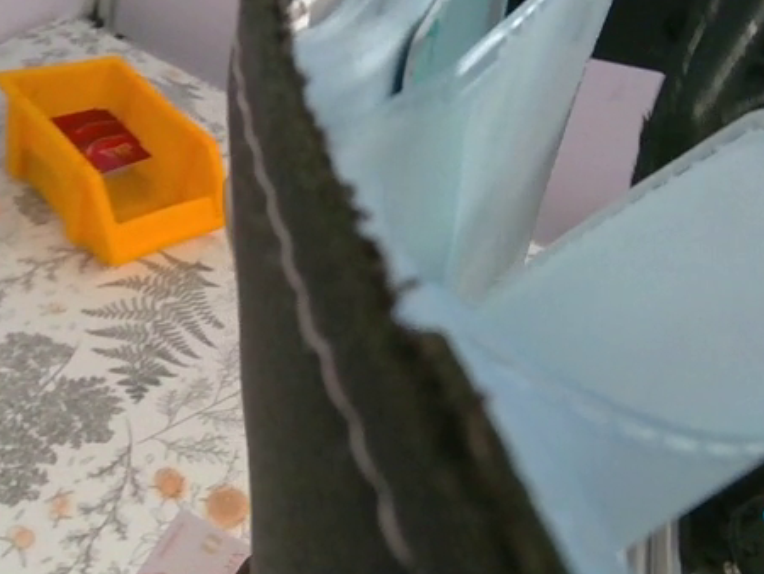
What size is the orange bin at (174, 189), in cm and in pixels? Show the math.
Real size ≈ 17.2 cm
Edges: (12, 175), (215, 144)
Size in the image = sqrt((215 - 12)^2 + (175 - 144)^2) = 205 px
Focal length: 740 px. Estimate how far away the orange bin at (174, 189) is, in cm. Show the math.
Depth = focal length * real size / size in the image = 740 * 17.2 / 205 = 62.1 cm
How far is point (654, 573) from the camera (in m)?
0.53
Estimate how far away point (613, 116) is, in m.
0.76
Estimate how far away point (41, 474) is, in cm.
44.1
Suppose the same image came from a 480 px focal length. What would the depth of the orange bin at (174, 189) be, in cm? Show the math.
Depth = focal length * real size / size in the image = 480 * 17.2 / 205 = 40.3 cm
